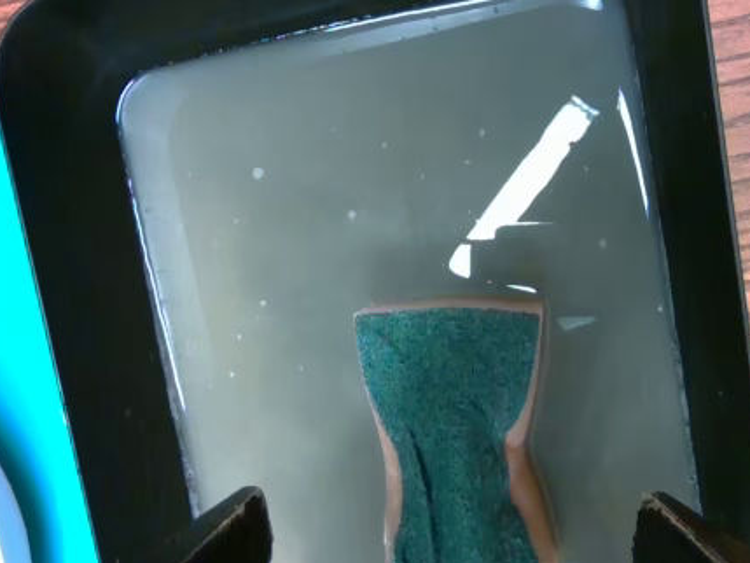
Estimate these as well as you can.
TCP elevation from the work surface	3.7 in
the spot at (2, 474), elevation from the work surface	0.0 in
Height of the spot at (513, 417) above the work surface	1.0 in
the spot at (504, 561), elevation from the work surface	1.1 in
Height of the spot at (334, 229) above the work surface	0.0 in
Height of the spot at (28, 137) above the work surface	1.3 in
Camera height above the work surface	7.3 in
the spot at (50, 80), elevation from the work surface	1.0 in
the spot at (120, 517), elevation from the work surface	1.2 in
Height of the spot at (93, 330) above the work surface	1.0 in
